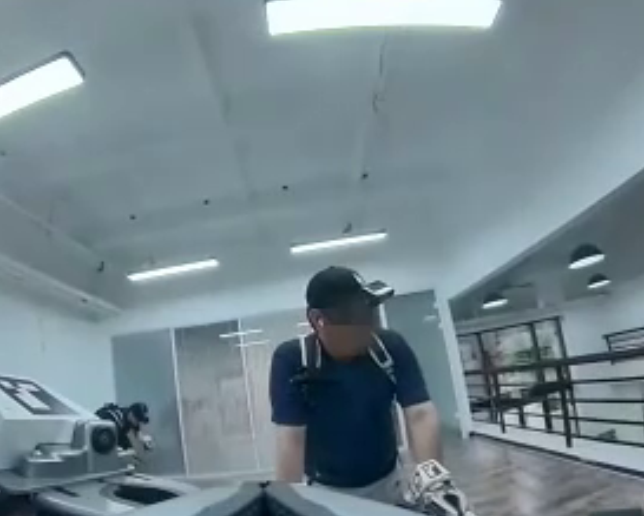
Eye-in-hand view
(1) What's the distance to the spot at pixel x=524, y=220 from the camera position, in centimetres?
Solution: 344.3 centimetres
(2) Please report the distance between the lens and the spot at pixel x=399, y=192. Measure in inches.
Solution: 191.4 inches
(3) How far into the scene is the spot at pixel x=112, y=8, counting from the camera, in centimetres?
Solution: 187.8 centimetres
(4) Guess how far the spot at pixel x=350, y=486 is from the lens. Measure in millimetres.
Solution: 1146 millimetres
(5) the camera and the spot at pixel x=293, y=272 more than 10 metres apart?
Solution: no
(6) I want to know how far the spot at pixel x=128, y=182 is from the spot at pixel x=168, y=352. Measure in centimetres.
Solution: 260.3 centimetres
